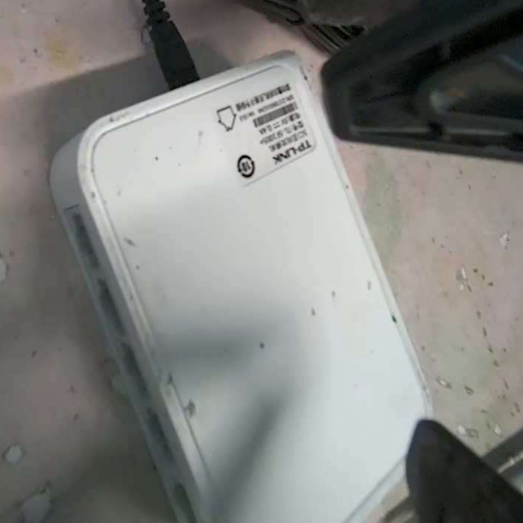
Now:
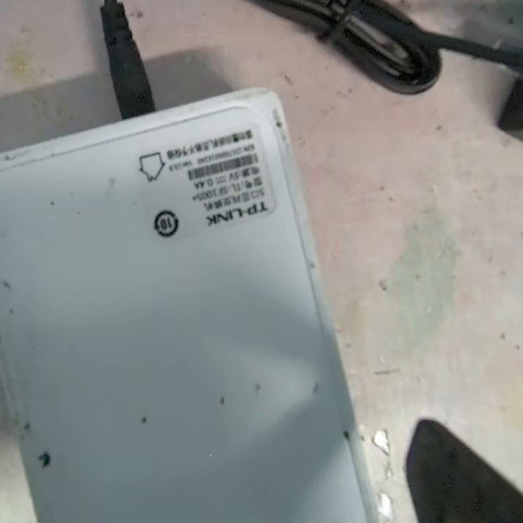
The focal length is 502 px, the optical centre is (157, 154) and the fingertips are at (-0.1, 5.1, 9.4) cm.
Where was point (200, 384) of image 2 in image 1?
[295, 301]
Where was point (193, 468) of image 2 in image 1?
[305, 377]
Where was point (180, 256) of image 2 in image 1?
[260, 193]
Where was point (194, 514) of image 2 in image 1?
[314, 418]
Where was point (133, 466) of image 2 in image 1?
[262, 390]
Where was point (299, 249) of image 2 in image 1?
[337, 175]
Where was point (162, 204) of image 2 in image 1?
[240, 150]
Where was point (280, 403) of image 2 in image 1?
[350, 304]
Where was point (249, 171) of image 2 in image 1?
[294, 116]
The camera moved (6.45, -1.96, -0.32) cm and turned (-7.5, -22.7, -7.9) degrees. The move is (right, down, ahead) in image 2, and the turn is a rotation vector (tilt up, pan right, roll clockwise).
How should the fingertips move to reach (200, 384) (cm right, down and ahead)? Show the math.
Same point in image 1: (295, 301)
Lens distortion: small
Without the rotation = (295, 301) rotated by (7.5, 22.7, 7.9) degrees = (516, 290)
Disparity in x = 516 - 200 = 316 px
Pixels from centre = 516 - 157 = 359 px
Depth = (focal length × move right - pixels from centre × move ahead) / disparity = (502 × 6.45 - 359 × (-0.32)) / 316 = (3237.9 - (-114.88)) / 316 = 3352.78 / 316 = 10.6 cm
Right of the camera ≈ 0.9 cm
Down from the camera ≈ 4.5 cm
From the fingertips = (right, down, depth) - fingertips = (0.9, 4.5, 10.6) - (-0.1, 5.1, 9.4) = (1.0, -0.6, 1.2) cm
Between the fingers? maybe
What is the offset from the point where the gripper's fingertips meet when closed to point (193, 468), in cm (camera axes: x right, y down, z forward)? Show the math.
Same point in image 1: (305, 377)
Lens distortion: small
Without the rotation = (305, 377) rotated by (7.5, 22.7, 7.9) degrees = (510, 375)
Disparity in x = 510 - 193 = 317 px
Pixels from centre = 510 - 157 = 353 px
Depth = (focal length × move right - pixels from centre × move ahead) / disparity = (502 × 6.45 - 353 × (-0.32)) / 317 = (3237.9 - (-112.96)) / 317 = 3350.86 / 317 = 10.6 cm
Right of the camera ≈ 0.8 cm
Down from the camera ≈ 6.2 cm
From the fingertips = (right, down, depth) - fingertips = (0.8, 6.2, 10.6) - (-0.1, 5.1, 9.4) = (0.9, 1.1, 1.2) cm
Between the fingers? maybe
